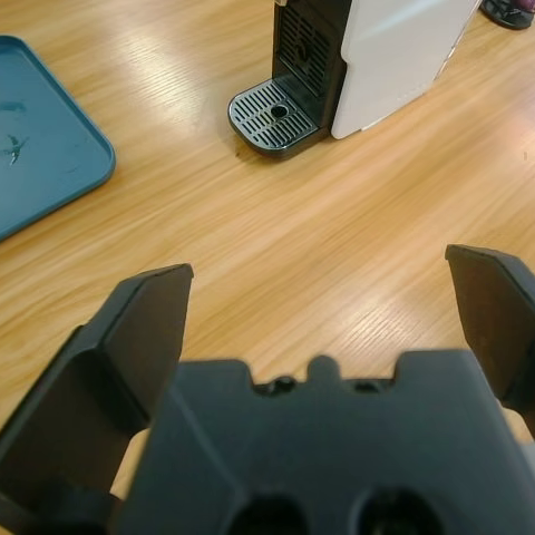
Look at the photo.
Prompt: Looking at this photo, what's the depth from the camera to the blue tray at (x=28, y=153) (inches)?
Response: 12.6 inches

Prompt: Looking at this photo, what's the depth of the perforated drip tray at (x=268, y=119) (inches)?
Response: 14.0 inches

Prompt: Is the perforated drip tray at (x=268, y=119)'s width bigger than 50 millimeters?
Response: Yes

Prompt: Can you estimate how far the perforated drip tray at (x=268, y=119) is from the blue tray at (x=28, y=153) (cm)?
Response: 24.0 centimeters

